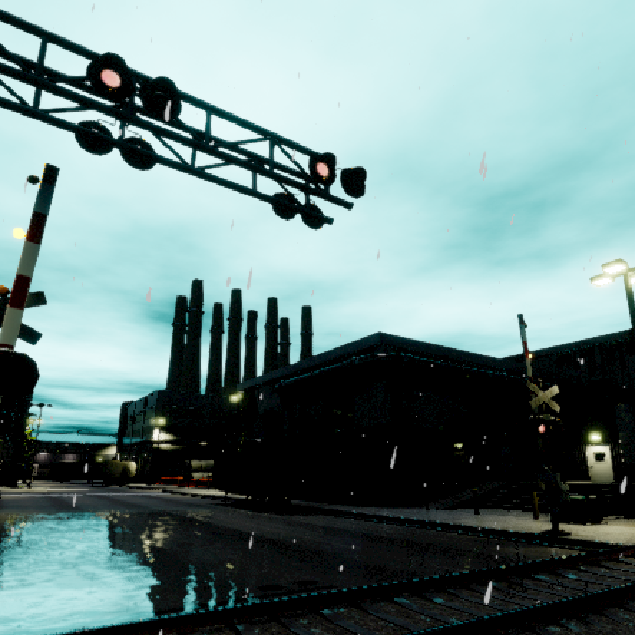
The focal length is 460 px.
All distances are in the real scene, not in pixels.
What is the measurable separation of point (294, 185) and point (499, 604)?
341 inches

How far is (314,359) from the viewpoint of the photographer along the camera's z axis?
115 feet

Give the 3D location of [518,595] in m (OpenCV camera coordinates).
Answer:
(3.55, 4.97, 7.78)

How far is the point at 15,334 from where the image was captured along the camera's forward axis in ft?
25.4

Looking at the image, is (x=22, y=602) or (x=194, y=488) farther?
(x=194, y=488)

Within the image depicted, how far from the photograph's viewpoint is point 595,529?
16.2 metres

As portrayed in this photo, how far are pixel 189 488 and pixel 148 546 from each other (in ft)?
151

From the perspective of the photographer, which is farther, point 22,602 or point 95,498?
point 95,498

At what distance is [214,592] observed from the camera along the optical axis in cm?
807

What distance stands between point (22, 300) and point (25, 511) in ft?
74.7

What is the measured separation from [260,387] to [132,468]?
41.0 meters

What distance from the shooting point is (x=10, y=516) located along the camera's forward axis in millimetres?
21248

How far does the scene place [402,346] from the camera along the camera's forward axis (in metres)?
30.0

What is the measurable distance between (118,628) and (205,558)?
6.76 meters

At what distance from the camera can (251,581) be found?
899cm

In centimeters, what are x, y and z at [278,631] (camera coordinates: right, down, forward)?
(-53, 424, 579)

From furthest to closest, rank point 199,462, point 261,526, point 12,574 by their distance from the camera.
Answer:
1. point 199,462
2. point 261,526
3. point 12,574

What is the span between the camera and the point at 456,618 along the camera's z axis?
255 inches

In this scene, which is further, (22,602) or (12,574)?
(12,574)

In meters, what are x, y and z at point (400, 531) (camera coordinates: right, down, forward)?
(3.23, 8.45, 17.35)

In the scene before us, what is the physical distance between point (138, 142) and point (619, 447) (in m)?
33.2

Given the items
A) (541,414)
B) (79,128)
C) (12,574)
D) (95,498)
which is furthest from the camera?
(95,498)

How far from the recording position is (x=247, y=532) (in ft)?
54.0
